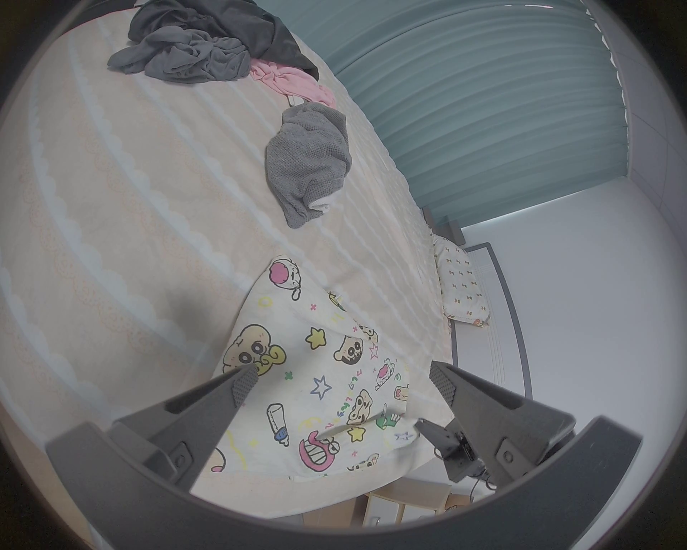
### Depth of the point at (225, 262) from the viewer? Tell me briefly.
About 6.4 inches from the camera.

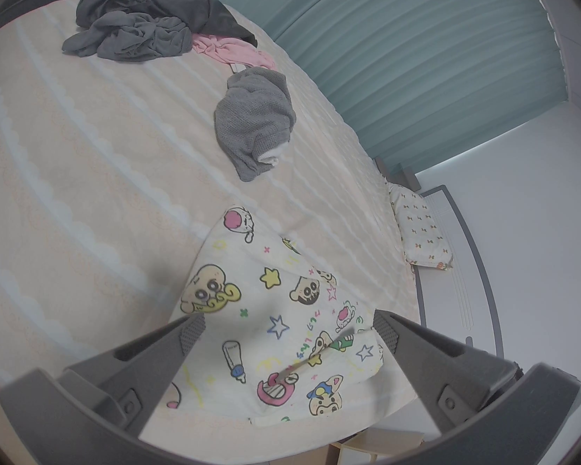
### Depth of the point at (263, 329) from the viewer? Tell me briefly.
About 6.0 inches from the camera.

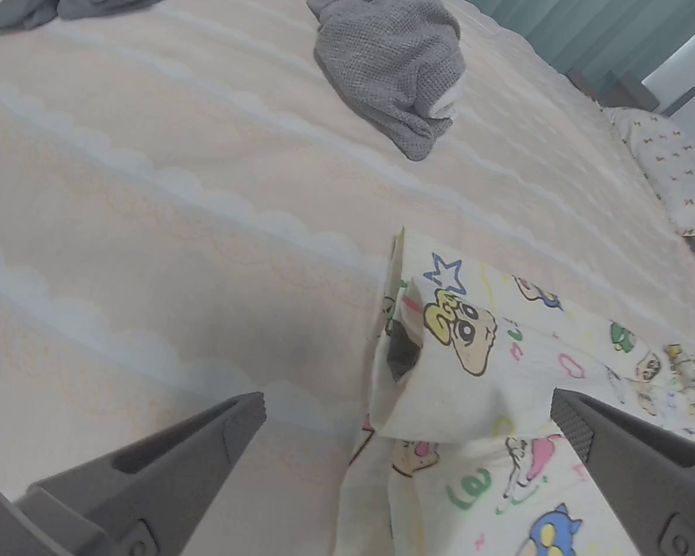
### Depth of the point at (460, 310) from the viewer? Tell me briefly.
About 4.8 inches from the camera.

